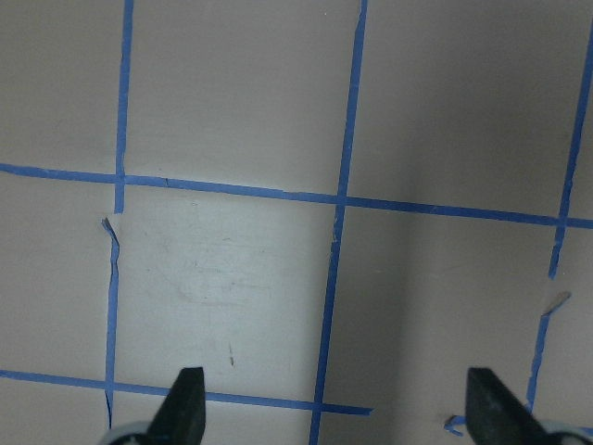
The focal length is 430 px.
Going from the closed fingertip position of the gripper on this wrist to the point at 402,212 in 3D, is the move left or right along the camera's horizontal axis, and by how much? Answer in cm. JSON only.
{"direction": "right", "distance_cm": 9.9}

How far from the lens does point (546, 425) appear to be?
0.494 meters

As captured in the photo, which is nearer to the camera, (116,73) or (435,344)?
(116,73)

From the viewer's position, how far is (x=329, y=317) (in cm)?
48.1

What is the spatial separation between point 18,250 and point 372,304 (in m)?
0.400

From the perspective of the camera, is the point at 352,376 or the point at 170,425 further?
the point at 352,376

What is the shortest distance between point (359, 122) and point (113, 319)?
13.74 inches

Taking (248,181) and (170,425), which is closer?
(170,425)

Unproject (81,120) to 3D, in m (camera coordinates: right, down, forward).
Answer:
(-0.234, -0.108, 0.457)

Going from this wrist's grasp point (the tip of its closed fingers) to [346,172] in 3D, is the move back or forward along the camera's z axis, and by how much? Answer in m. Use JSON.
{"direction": "forward", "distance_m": 0.301}

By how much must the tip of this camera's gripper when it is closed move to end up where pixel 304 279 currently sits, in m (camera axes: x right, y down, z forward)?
(-0.008, 0.006, 0.316)

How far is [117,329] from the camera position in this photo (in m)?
0.485

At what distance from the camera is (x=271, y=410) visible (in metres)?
0.495

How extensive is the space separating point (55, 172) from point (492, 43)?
19.05 inches

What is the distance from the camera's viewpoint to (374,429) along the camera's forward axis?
0.497 m

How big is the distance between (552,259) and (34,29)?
0.607 metres

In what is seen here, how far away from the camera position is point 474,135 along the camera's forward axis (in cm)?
45.5

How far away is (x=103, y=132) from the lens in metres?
0.458

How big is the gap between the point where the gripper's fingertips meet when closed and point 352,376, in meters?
0.353

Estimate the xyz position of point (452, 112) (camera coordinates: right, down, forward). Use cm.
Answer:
(16.0, -11.5, 45.2)

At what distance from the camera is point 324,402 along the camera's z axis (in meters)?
0.494

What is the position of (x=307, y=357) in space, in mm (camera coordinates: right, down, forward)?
(7, 154, 487)

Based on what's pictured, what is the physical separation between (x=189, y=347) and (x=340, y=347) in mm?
171

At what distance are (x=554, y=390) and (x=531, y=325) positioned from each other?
84 millimetres

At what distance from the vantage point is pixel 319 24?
44.2cm
